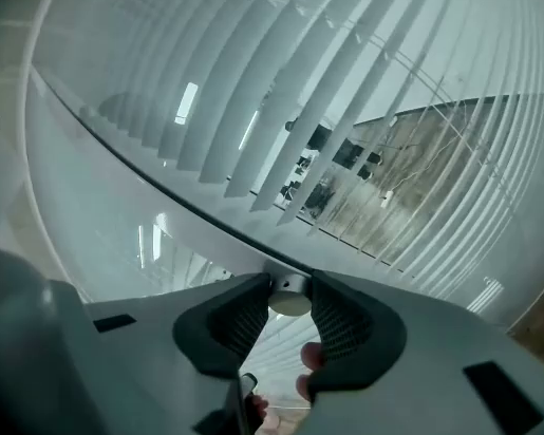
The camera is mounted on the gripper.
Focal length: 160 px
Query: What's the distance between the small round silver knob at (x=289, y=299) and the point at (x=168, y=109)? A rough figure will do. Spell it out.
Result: Seventeen centimetres.
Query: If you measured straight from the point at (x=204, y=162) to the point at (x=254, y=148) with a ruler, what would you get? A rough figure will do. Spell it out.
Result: Four centimetres.
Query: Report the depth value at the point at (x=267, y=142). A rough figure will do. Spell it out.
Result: Nine centimetres.
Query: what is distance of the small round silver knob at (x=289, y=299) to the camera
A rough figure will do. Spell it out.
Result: Eleven centimetres.
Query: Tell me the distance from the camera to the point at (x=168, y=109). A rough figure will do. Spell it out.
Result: Ten centimetres.
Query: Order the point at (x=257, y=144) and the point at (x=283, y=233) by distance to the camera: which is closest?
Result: The point at (x=257, y=144).
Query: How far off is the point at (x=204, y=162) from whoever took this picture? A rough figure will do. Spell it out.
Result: Ten centimetres.
